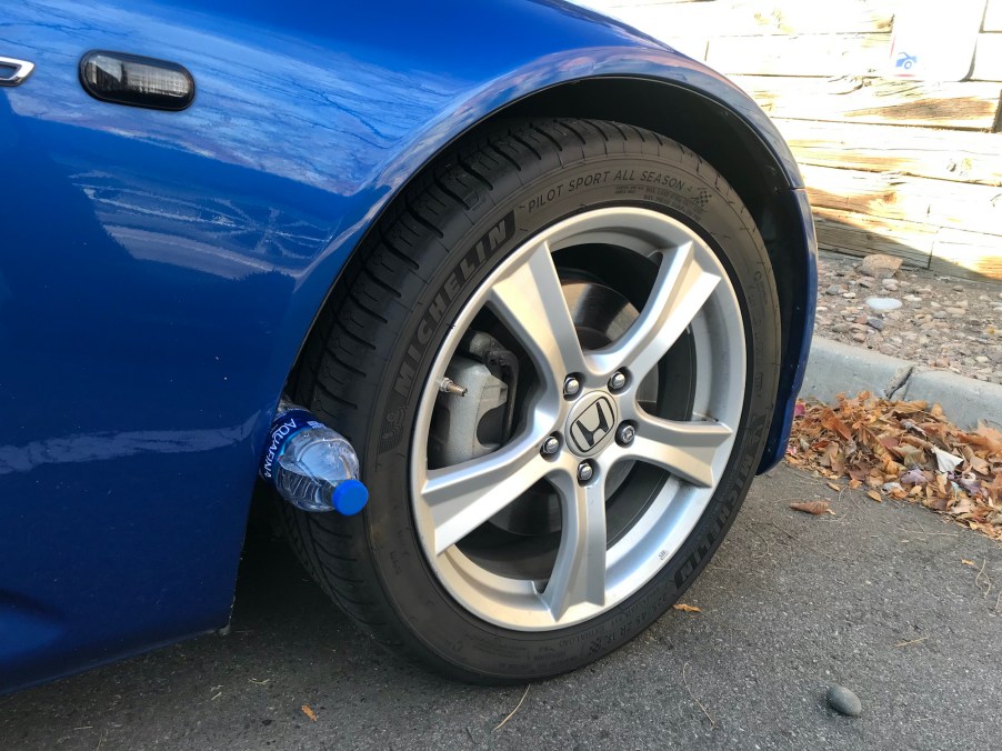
Q1. Compare the wheel center cap at pixel column 591, row 423 with the plastic water bottle at pixel column 311, row 463: which one is closer to the camera?
A1. plastic water bottle

Q2. Distance of the point at column 453, row 20 from the lens (m)? Digits only.
A2. 1.28

Q3. distance from camera to the black tire at pixel column 393, row 373 (m)? Digits only.
A3. 1.30

Q4. Based on this photo, what's the distance between the point at column 306, row 464 and the front wheel at pixel column 543, row 396 (m)? Digits only.
A4. 0.31

Q5. Is the point at column 306, row 464 or is the point at column 545, row 430 the farther one from the camera?
A5. point at column 545, row 430

Q6. Guess how far the brake caliper at pixel column 478, row 401 is from the lens. Use m. Digits only.
A6. 1.45

